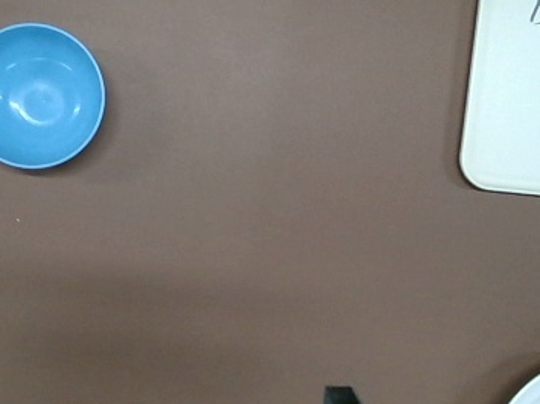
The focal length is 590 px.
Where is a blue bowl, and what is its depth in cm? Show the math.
Pixel: (34, 93)
Edges: (31, 23), (31, 169)
Span in the image = 169 − 23 = 146 px
Real span ≈ 13.7 cm
Distance = focal length × real span / span in the image = 590 × 13.7 / 146 = 55.4 cm
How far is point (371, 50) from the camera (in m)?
0.60
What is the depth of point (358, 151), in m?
0.61
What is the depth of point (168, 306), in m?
0.61
